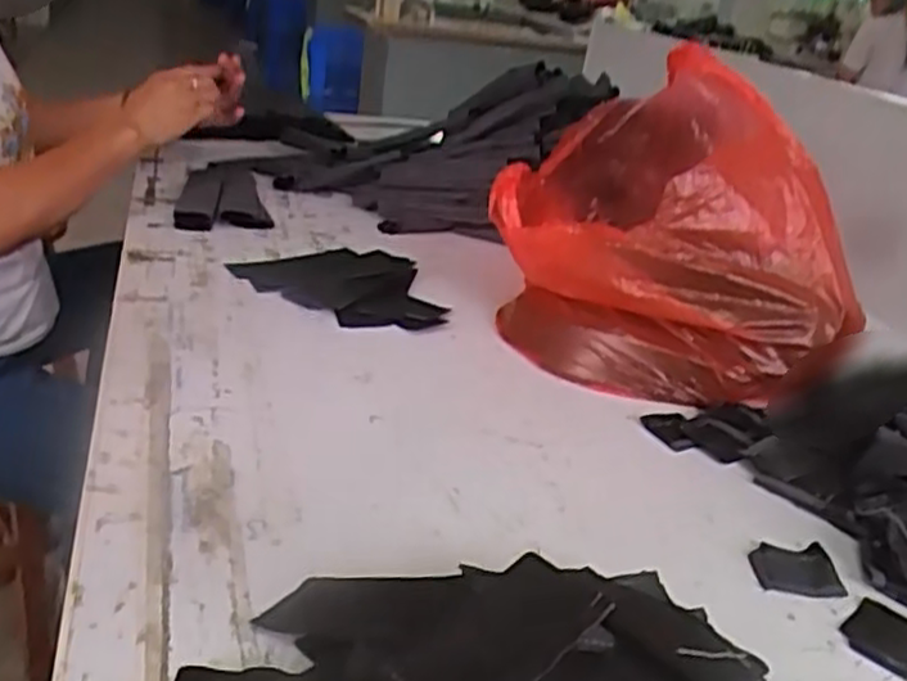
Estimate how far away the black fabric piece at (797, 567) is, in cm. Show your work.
Edges: (748, 555), (847, 594)
Physical size ≈ 6.9 cm
Size in pixels = sqrt((847 - 748)^2 + (594 - 555)^2) = 106 px
Focal length ≈ 870 px
Distance = focal length * physical size / size in pixels = 870 * 6.9 / 106 = 56.6 cm
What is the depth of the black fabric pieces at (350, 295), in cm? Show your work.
Edges: (227, 265), (448, 312)
Physical size ≈ 24.0 cm
Size in pixels = sqrt((448 - 227)^2 + (312 - 265)^2) = 226 px
Distance = focal length * physical size / size in pixels = 870 * 24.0 / 226 = 92.4 cm
